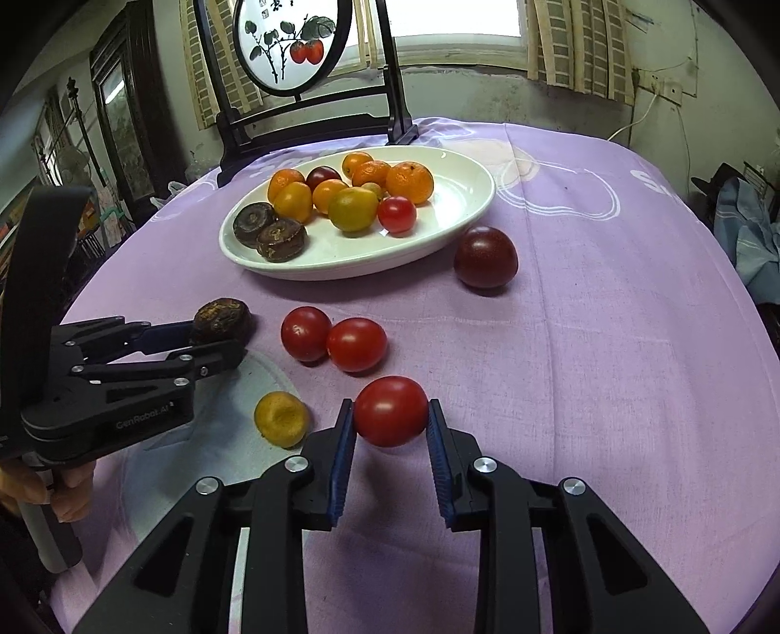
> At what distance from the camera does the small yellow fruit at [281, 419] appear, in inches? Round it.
5 in
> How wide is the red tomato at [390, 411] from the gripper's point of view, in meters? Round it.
0.03 m
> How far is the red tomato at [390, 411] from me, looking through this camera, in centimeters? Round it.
11 cm
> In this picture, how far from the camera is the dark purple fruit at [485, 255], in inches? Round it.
7 in
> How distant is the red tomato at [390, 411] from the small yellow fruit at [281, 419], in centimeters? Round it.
6 cm
